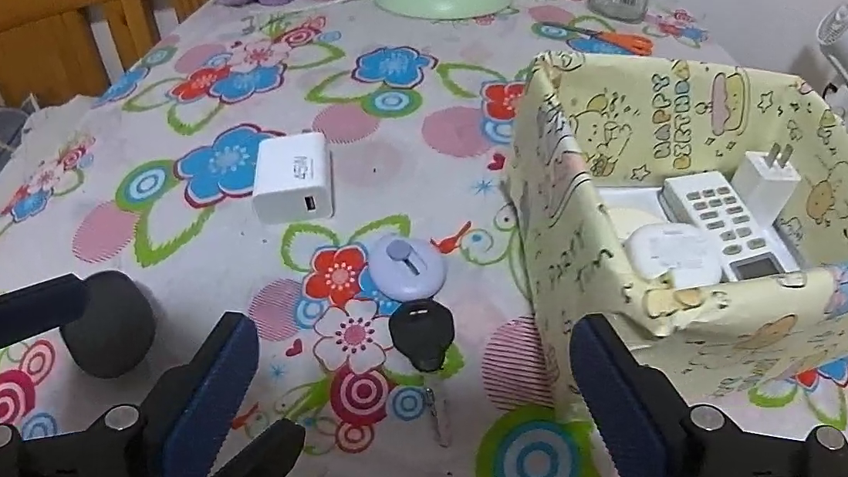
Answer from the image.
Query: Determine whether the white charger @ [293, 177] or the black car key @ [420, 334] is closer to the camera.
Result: the black car key
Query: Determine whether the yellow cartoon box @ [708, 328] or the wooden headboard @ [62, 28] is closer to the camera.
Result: the yellow cartoon box
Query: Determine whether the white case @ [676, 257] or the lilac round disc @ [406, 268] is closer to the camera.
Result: the white case
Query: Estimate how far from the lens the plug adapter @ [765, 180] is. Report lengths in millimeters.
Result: 222 mm
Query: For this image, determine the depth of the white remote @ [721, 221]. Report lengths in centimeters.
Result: 22.7 cm
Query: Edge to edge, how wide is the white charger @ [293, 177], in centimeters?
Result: 4.8 cm
